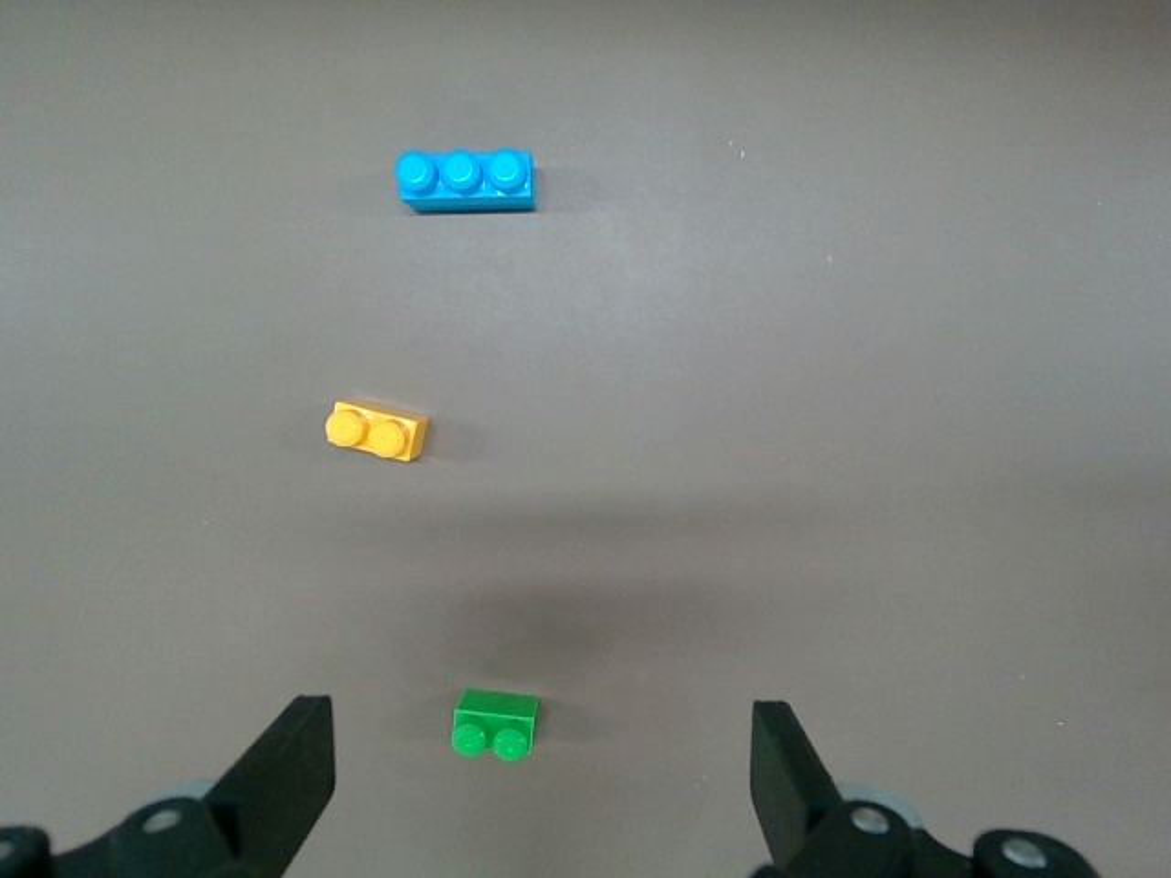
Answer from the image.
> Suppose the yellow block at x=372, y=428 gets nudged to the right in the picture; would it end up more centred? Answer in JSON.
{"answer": "yes"}
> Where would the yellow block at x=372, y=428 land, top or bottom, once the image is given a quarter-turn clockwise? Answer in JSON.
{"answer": "top"}
